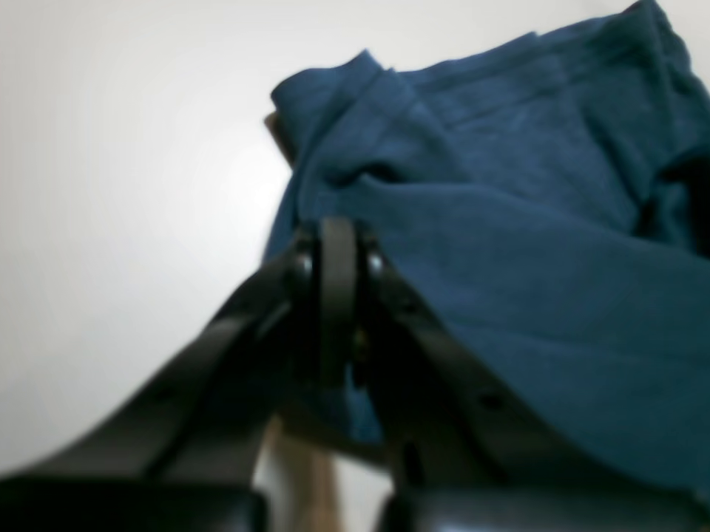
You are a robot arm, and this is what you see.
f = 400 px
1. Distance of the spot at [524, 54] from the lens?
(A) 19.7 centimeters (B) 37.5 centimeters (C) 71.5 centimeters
(A)
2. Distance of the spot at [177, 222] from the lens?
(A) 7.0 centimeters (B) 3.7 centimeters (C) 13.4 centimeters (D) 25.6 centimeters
(C)
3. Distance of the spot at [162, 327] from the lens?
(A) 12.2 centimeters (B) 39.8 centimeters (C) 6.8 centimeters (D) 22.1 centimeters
(A)
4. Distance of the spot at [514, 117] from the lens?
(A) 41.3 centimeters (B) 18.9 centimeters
(B)
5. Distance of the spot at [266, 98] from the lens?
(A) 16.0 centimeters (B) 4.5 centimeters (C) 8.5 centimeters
(A)
